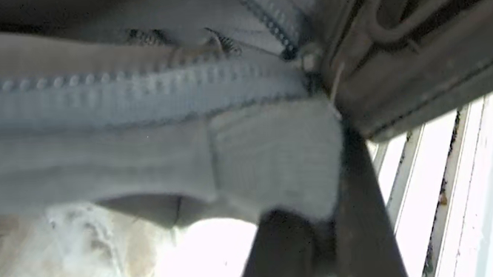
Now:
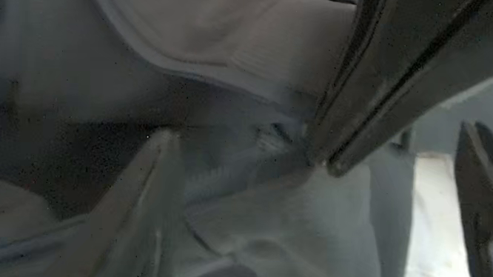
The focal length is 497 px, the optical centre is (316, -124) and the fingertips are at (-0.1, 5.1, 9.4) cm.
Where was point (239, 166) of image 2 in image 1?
[202, 86]
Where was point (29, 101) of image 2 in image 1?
out of view
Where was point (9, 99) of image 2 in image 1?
out of view
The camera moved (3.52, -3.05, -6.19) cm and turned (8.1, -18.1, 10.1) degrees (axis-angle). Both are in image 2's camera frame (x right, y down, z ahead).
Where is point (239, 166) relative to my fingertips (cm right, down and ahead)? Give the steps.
Same point in image 1: (202, 86)
Lens distortion: small
Corrected for the turn = (202, 86) rotated by (-8.1, 18.1, -10.1) degrees = (406, 176)
Shift in x = 406 - 239 = 167 px
Pixels from centre = 406 - 316 = 90 px
Depth = (focal length * move right - pixels from centre * move ahead) / shift = (497 * 3.52 - 90 * (-6.19)) / 167 = (1749.44 - (-557.1)) / 167 = 2306.54 / 167 = 13.8 cm
Right of the camera ≈ -2.1 cm
Down from the camera ≈ 7.5 cm
Offset = (right, down, depth) - fingertips = (-2.1, 7.5, 13.8) - (-0.1, 5.1, 9.4) = (-2.0, 2.4, 4.4) cm
Between the fingers? no
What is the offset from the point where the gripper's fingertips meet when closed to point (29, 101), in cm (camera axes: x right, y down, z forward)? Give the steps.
Same point in image 1: out of view, so can't triangulate
Estimated depth ≈ 25.5 cm
Right of the camera ≈ -14.8 cm
Down from the camera ≈ 10.8 cm
Offset = (right, down, depth) - fingertips = (-14.8, 10.8, 25.5) - (-0.1, 5.1, 9.4) = (-14.7, 5.7, 16.1) cm
Between the fingers? no
